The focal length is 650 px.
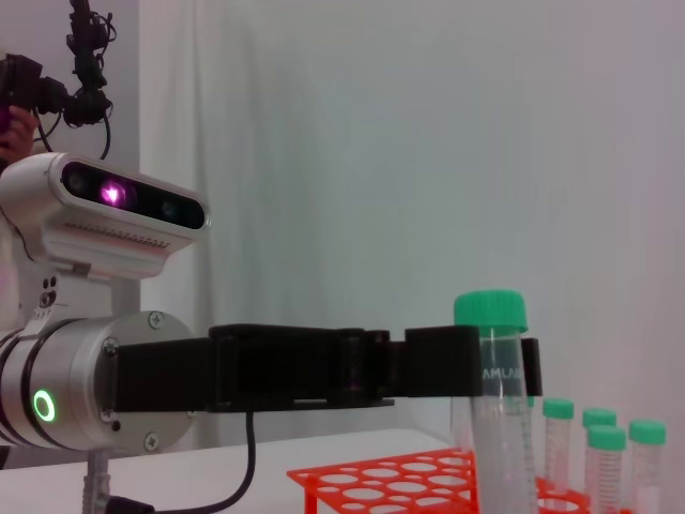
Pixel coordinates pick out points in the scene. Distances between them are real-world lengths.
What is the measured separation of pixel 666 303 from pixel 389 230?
39.3 centimetres

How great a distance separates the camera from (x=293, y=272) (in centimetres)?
107.3

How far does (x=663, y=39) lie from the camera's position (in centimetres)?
55.1

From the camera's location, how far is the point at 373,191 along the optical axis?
901 mm

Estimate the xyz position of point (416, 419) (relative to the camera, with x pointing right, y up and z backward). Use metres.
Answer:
(0.086, -0.205, -0.828)

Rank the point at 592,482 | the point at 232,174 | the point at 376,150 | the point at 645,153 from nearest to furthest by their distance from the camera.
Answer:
the point at 592,482, the point at 645,153, the point at 376,150, the point at 232,174

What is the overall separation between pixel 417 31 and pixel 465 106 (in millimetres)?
141

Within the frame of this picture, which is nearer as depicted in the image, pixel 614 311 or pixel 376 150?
pixel 614 311

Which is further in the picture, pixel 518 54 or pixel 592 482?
pixel 518 54

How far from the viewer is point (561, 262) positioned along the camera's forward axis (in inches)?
25.14

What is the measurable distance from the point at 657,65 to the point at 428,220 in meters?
0.319

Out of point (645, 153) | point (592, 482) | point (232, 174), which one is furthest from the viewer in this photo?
point (232, 174)

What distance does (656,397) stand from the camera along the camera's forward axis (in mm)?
555

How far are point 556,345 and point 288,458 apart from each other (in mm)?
301

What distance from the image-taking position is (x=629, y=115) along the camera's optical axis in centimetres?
57.9

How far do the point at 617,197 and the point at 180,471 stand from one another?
493 mm

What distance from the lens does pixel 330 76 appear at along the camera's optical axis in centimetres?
98.8

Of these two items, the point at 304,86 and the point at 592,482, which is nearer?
the point at 592,482

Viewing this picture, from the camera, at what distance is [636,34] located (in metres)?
0.573

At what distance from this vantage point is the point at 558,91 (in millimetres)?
644

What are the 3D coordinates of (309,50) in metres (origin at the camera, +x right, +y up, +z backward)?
(-0.064, 0.331, -1.036)

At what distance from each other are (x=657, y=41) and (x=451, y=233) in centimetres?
29.9

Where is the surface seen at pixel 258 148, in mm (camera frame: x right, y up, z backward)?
(-164, 199, -1168)
